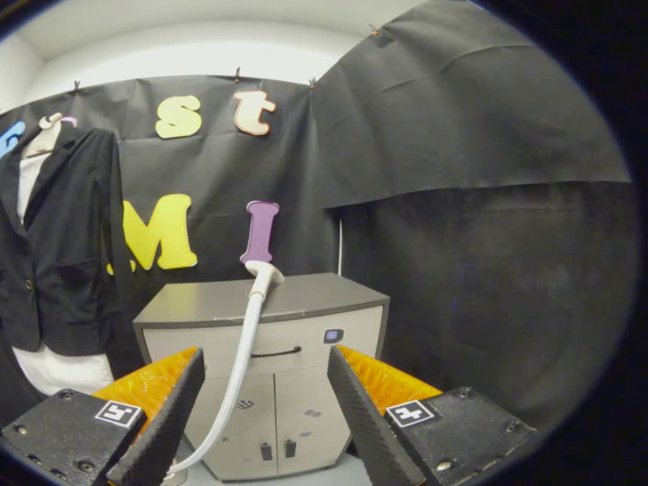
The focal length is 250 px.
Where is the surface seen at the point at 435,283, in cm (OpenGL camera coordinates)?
(31.1, -12.1, -63.5)

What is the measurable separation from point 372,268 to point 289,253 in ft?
1.141

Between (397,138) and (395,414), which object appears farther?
(397,138)

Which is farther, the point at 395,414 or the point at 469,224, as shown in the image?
the point at 469,224

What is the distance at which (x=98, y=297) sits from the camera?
342 mm

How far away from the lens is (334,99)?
2.871 feet

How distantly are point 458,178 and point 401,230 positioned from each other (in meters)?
0.281

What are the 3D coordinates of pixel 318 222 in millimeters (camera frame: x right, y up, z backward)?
(-22, 95, -1029)

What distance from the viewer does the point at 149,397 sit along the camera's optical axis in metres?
0.067

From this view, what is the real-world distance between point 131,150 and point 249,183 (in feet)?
1.710

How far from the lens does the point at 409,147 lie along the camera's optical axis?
0.612 metres

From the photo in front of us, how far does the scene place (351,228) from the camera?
98.2cm

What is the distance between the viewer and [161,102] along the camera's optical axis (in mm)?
742

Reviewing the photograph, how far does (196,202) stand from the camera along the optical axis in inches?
33.11

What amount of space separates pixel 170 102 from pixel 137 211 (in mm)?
570

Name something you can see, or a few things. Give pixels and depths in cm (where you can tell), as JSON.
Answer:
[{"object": "small blue-lit button", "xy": [333, 335], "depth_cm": 47.8}, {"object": "white shirt", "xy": [64, 369]}, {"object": "black blazer", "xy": [56, 248], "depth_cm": 28.8}, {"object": "grey cabinet", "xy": [264, 302]}]

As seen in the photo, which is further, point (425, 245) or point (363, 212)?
point (363, 212)

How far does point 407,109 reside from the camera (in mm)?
583
